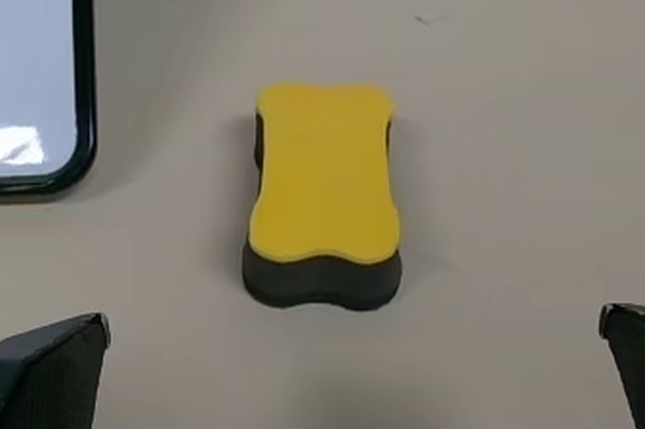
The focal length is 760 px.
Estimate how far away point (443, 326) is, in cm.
17.9
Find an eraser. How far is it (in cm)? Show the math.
Position in the image: (325, 191)
Opposite edges: (256, 197), (394, 197)
Apparent span = 394 - 256 = 138 px
Physical span: about 3.3 cm
Depth = focal length * physical span / apparent span = 760 * 3.3 / 138 = 18.2 cm
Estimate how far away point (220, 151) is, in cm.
21.2
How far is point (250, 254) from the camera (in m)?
0.17
